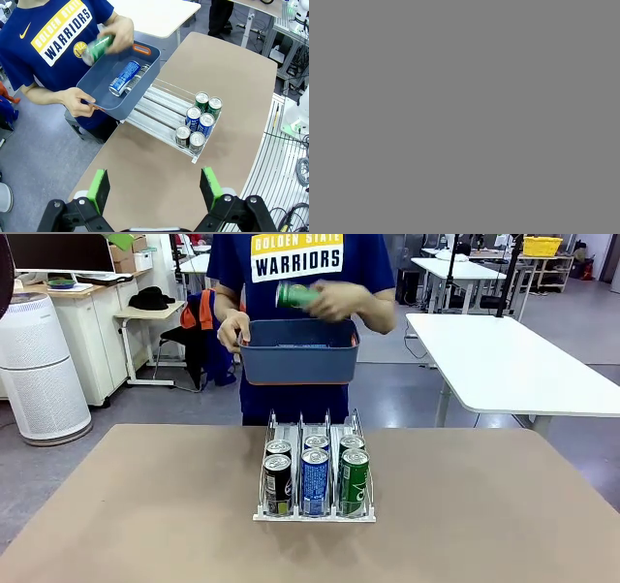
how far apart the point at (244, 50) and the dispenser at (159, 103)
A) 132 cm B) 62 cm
B
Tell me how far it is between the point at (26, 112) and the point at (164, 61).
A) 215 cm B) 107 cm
A
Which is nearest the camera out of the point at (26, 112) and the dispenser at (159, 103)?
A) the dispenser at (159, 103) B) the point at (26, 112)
A
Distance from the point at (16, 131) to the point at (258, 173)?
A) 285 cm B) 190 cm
A
